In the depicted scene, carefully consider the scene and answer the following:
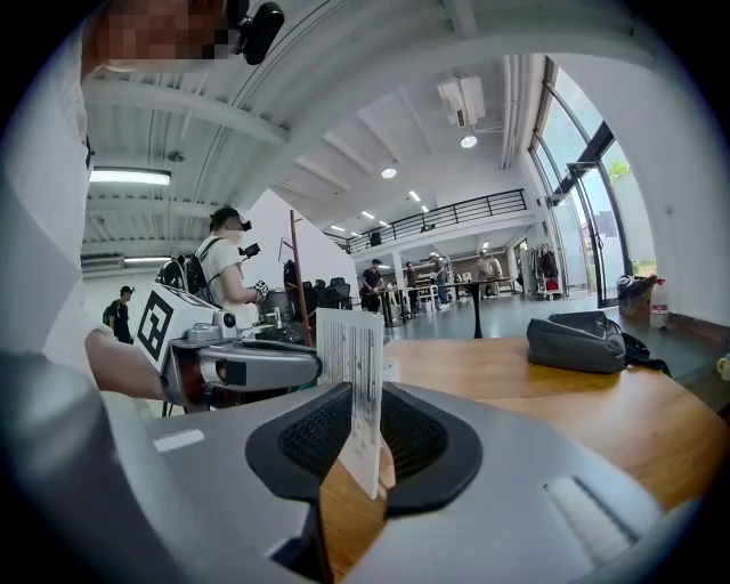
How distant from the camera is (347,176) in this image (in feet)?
16.18

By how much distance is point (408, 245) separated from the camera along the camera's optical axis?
6251mm

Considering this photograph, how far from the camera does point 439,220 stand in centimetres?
569.1

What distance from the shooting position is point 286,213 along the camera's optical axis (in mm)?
3419

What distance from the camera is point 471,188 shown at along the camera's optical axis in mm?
4742

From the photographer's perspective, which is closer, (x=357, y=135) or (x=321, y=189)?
(x=357, y=135)

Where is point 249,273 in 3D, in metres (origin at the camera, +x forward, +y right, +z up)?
(2.389, -1.813, 0.346)

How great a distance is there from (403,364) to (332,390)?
592 millimetres

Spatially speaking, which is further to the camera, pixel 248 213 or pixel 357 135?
pixel 357 135

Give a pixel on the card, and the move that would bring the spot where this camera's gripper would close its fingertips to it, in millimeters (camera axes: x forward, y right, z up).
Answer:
(350, 347), offset (11, -3, 17)

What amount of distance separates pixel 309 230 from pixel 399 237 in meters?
3.70

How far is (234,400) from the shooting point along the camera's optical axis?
0.14 meters

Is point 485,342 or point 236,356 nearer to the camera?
point 236,356

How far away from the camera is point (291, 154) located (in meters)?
1.47

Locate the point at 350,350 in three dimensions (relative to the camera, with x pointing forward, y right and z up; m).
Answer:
(0.117, -0.010, -0.039)

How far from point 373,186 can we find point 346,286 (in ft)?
13.31

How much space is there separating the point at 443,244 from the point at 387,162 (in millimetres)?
3438

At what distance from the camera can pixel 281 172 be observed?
1716 mm
